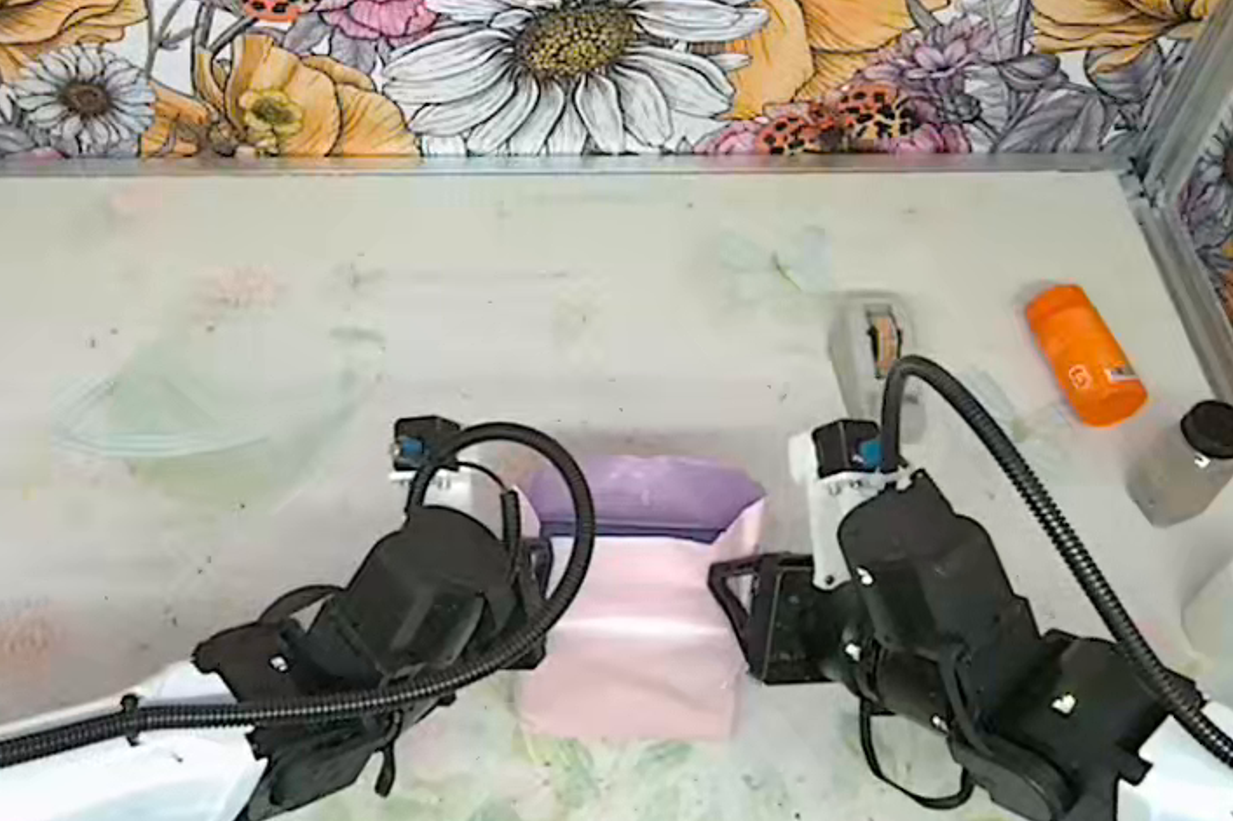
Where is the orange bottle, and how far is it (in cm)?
(1101, 384), 103.5 cm
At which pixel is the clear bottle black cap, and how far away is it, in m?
(1174, 478), 0.963 m
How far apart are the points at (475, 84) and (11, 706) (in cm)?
65.3
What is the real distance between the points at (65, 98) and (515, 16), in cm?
42.7
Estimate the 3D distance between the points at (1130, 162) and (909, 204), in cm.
24.0
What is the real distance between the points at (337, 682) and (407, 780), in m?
0.260
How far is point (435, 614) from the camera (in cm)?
63.3
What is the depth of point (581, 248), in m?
1.206
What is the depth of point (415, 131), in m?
1.271
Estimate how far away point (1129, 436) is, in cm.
104.1
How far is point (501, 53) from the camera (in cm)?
119.5
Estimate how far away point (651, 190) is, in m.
1.257
